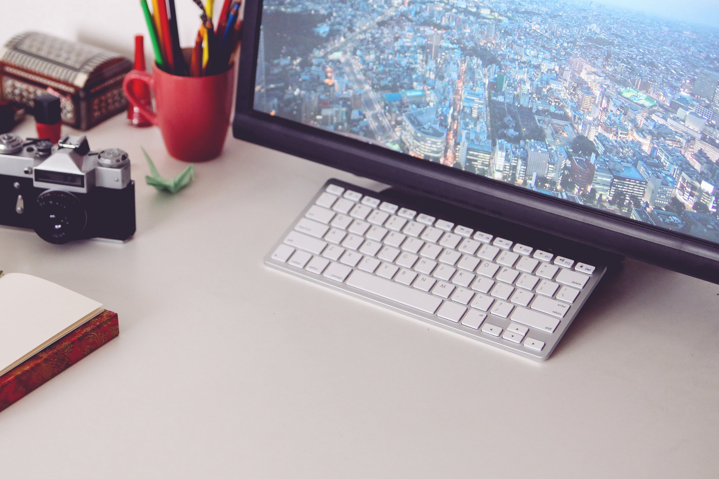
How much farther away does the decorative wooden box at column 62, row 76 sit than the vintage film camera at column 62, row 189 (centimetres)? By about 22.9cm.
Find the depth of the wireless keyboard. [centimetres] About 105.2cm.
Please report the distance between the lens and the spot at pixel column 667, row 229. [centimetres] Maybe 100.8cm.
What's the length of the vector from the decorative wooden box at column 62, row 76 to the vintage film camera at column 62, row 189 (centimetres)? ~25.5cm
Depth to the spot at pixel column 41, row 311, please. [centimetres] 97.7cm from the camera.
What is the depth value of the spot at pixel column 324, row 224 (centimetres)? 111.2cm.
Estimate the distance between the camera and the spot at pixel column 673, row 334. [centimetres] Roughly 101.8cm from the viewpoint.
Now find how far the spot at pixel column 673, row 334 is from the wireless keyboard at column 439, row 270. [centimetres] roughly 19.5cm
